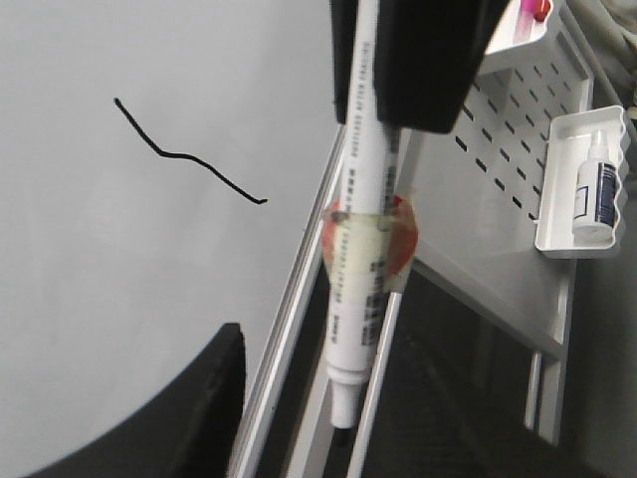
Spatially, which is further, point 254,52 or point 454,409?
point 254,52

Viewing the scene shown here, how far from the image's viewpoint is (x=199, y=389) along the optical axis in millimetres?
82

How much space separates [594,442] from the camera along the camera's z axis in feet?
2.952

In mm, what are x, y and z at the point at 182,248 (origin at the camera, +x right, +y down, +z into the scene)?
(-76, 17, 275)

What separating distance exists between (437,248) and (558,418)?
280 millimetres

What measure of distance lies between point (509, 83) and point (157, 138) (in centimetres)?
46.4

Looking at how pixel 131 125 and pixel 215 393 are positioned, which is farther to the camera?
pixel 131 125

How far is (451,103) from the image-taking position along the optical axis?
12.0 centimetres

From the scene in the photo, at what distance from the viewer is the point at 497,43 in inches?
19.93

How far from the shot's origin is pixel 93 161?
255mm

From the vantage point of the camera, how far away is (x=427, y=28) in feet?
0.372

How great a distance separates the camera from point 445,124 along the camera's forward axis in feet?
0.400

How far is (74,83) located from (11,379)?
5.73 inches

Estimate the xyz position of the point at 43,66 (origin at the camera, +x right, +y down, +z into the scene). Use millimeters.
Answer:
(-137, -76, 246)

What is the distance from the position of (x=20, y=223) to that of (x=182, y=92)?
4.59 inches

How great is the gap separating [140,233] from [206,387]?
0.647 ft

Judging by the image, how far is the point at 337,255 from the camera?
128mm

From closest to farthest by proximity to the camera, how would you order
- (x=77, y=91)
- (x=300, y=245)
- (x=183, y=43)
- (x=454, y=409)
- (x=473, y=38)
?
(x=454, y=409)
(x=473, y=38)
(x=77, y=91)
(x=183, y=43)
(x=300, y=245)

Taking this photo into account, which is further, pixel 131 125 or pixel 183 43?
pixel 183 43

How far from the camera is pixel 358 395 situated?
137mm

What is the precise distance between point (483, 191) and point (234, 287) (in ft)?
1.084

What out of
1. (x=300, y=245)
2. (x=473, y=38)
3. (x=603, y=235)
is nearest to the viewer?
(x=473, y=38)

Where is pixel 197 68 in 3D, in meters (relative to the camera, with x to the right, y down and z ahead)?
(-0.075, -0.093, 0.304)
